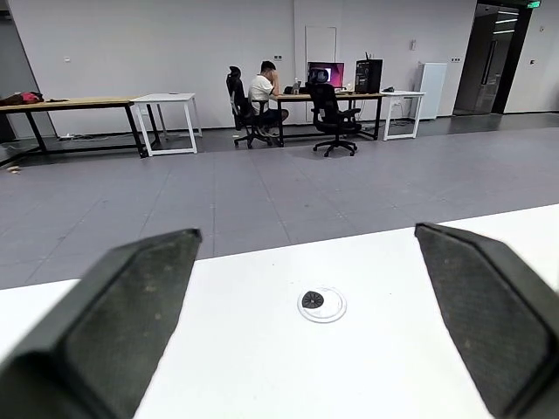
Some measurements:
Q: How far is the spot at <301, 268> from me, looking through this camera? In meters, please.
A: roughly 0.367 metres
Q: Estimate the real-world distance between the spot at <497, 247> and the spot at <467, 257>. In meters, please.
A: roughly 0.007 metres
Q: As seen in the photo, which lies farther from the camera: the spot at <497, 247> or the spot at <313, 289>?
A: the spot at <313, 289>
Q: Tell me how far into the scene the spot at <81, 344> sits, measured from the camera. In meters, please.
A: roughly 0.047 metres
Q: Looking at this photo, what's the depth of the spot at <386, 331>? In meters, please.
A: roughly 0.282 metres
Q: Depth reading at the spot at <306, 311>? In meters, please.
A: roughly 0.300 metres
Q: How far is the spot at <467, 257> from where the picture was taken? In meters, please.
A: roughly 0.070 metres
